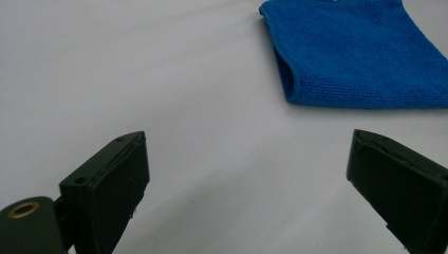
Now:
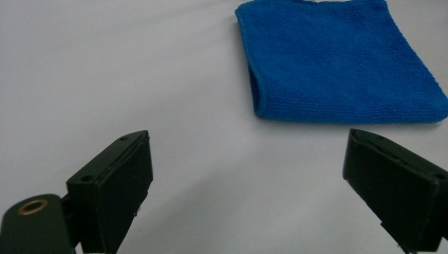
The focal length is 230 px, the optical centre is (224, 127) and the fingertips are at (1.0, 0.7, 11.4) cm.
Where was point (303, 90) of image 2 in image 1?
[333, 76]
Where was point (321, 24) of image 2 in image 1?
[341, 20]
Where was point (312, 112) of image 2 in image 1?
[342, 96]
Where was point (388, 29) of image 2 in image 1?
[404, 23]
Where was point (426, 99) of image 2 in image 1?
[446, 84]
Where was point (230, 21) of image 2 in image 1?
[254, 18]
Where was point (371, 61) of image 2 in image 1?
[391, 52]
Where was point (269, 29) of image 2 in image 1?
[293, 23]
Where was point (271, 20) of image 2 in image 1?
[294, 16]
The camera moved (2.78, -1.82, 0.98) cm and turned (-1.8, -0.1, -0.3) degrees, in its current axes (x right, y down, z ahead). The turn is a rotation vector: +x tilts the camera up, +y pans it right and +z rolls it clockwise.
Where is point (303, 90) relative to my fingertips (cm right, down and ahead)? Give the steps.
Same point in image 1: (333, 76)
Lens distortion: small
Without the rotation = (333, 76) rotated by (1.8, 0.1, 0.3) degrees = (335, 69)
Disparity in x = 335 - 303 = 32 px
Pixels from centre = 335 - 224 = 111 px
Depth = (focal length * move right - pixels from centre * move ahead) / disparity = (230 * 2.78 - 111 * 0.98) / 32 = (639.4 - 108.78) / 32 = 530.62 / 32 = 16.6 cm
Right of the camera = (x - centre x) * depth / focal length = (303 - 224) * 16.6 / 230 = 5.7 cm
Down from the camera = (y - centre y) * depth / focal length = (90 - 127) * 16.6 / 230 = -2.7 cm
Offset = (right, down, depth) - fingertips = (5.7, -2.7, 16.6) - (1.0, 0.7, 11.4) = (4.7, -3.4, 5.2) cm
Between the fingers? no
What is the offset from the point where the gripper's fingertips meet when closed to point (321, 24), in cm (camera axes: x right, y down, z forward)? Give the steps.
Same point in image 1: (341, 20)
Lens distortion: small
Without the rotation = (341, 20) rotated by (1.8, 0.1, 0.3) degrees = (344, 12)
Disparity in x = 344 - 321 = 23 px
Pixels from centre = 344 - 224 = 120 px
Depth = (focal length * move right - pixels from centre * move ahead) / disparity = (230 * 2.78 - 120 * 0.98) / 23 = (639.4 - 117.6) / 23 = 521.8 / 23 = 22.7 cm
Right of the camera = (x - centre x) * depth / focal length = (321 - 224) * 22.7 / 230 = 9.6 cm
Down from the camera = (y - centre y) * depth / focal length = (24 - 127) * 22.7 / 230 = -10.2 cm
Offset = (right, down, depth) - fingertips = (9.6, -10.2, 22.7) - (1.0, 0.7, 11.4) = (8.6, -10.9, 11.3) cm
Between the fingers? no
